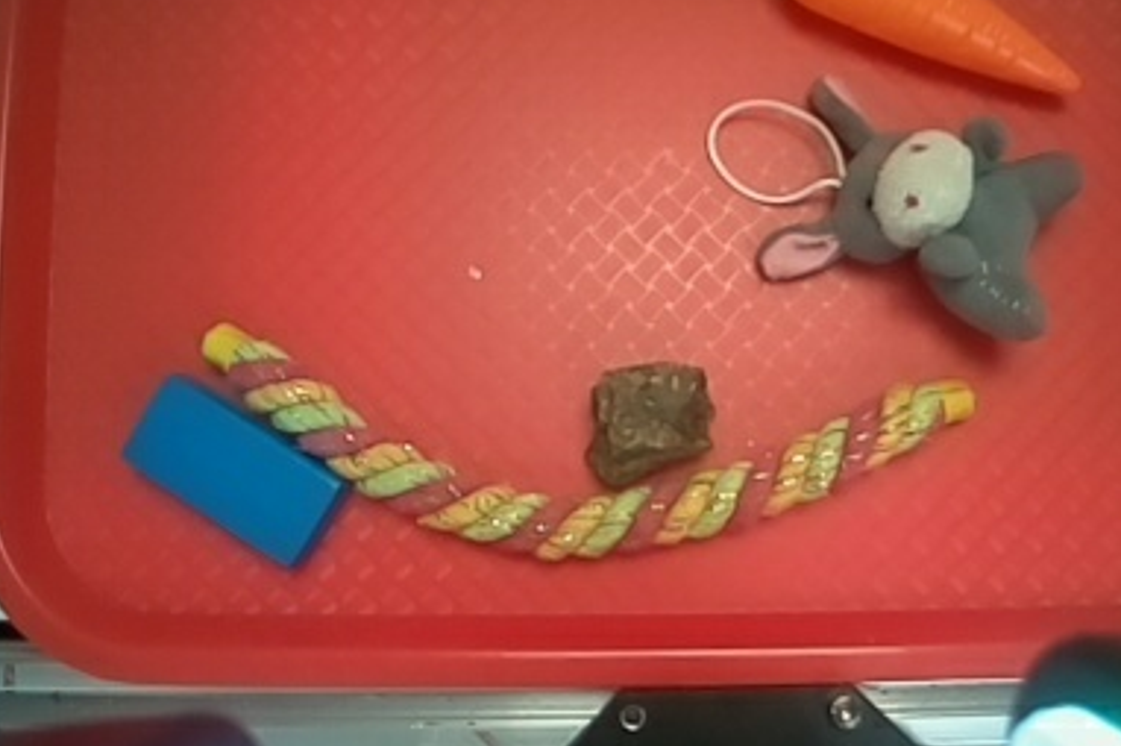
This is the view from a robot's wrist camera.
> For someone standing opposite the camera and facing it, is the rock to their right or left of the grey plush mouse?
right
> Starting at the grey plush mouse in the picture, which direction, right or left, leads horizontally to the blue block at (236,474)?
left
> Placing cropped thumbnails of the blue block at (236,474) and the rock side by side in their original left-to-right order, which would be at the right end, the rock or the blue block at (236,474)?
the rock
